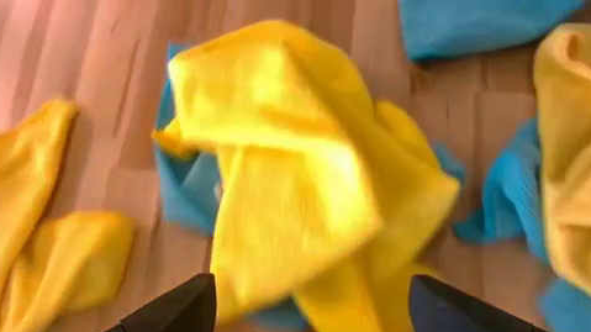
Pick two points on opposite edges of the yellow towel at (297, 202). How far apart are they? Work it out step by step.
Real size ≈ 16.8 cm
Endpoints: (277, 300), (330, 45)
Size in pixels = √((330 - 277)² + (300 - 45)²) = 260 px
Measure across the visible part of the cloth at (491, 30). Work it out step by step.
Real size ≈ 9.5 cm
Endpoints: (401, 30), (549, 30)
Size in pixels = 549 - 401 = 148 px
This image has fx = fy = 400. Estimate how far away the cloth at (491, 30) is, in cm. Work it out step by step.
Depth = focal length · real size / size in pixels = 400 · 9.5 / 148 = 25.7 cm
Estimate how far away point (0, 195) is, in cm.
30.4
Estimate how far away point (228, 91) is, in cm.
24.2
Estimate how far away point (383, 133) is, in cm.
23.7
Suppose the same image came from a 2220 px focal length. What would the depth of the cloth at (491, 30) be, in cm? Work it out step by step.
Depth = focal length · real size / size in pixels = 2220 · 9.5 / 148 = 142.5 cm
